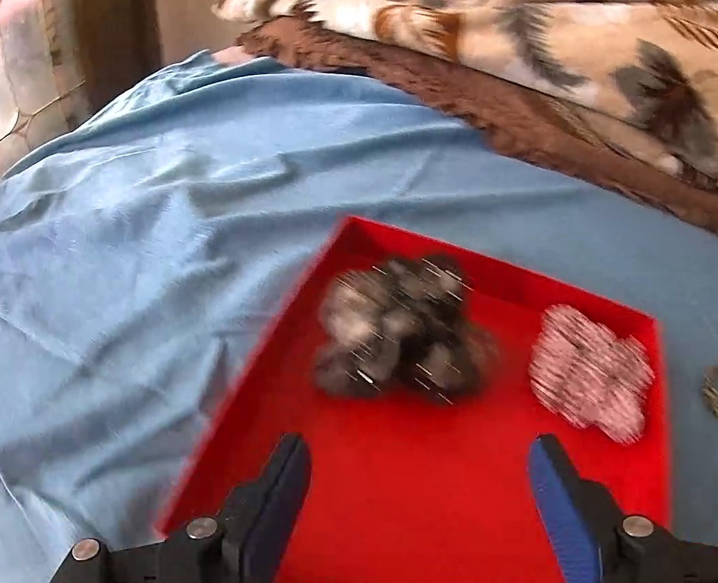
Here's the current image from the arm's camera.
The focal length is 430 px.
For this image, is pixel [227, 467] less than 10 centimeters away from the camera? Return a boolean. False
Estimate how far pixel [259, 498] lies from pixel [347, 290] in the physical scene. 16.7 centimeters.
What's the depth of pixel [259, 498] in this frame? 8.1 centimeters.
Which has the larger distance to the camera, pixel [407, 523] or pixel [379, 20]? Pixel [379, 20].
